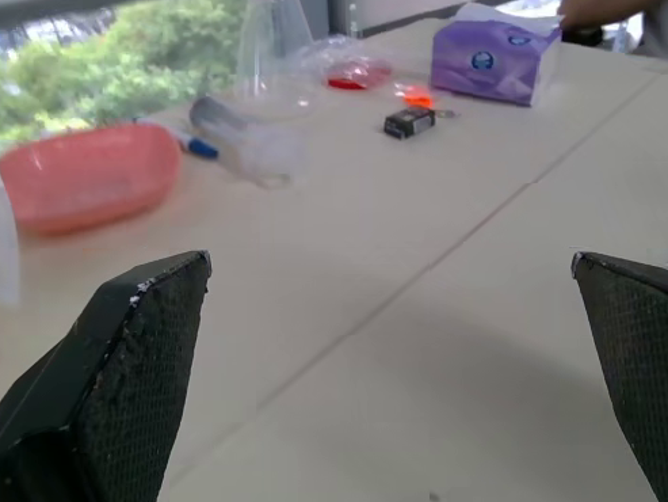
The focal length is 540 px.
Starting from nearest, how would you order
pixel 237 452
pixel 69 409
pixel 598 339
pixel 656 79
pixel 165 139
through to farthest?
1. pixel 69 409
2. pixel 598 339
3. pixel 237 452
4. pixel 165 139
5. pixel 656 79

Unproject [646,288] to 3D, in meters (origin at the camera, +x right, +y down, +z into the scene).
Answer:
(0.046, 0.006, 0.078)

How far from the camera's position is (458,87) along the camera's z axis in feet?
1.794

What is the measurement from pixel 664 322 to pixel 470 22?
1.688ft

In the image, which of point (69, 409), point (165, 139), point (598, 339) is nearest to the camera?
point (69, 409)

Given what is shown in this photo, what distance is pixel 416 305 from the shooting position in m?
0.294

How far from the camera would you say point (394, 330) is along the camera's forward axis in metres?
0.279

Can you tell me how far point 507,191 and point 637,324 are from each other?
32.4 centimetres

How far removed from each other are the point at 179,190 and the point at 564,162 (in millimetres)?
312

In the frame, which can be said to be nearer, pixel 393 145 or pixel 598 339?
pixel 598 339

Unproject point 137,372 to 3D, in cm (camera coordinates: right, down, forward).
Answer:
(-2.6, 1.6, 7.0)

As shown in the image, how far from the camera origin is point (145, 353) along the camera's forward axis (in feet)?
0.237

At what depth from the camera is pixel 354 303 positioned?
298mm

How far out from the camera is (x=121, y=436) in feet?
0.217

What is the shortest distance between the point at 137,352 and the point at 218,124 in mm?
434

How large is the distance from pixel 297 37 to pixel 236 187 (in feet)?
0.662

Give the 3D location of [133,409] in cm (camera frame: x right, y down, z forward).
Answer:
(-2.6, 2.0, 6.9)

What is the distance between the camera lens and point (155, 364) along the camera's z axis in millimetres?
75

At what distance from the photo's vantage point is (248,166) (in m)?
0.444

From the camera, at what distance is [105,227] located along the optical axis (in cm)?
39.8

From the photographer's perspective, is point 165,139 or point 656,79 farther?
point 656,79

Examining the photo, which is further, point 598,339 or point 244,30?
point 244,30

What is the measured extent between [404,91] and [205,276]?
1.702 feet
